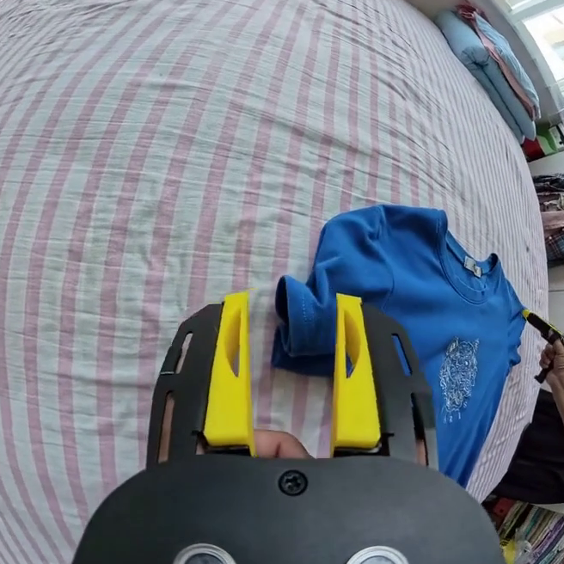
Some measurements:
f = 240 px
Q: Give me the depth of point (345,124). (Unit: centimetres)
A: 28.6 cm
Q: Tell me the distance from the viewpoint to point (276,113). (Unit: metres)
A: 0.248 m
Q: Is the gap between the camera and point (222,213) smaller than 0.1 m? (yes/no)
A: no
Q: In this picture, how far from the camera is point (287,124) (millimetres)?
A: 253 mm
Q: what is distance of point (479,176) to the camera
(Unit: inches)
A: 17.1 in
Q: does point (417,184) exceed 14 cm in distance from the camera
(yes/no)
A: yes
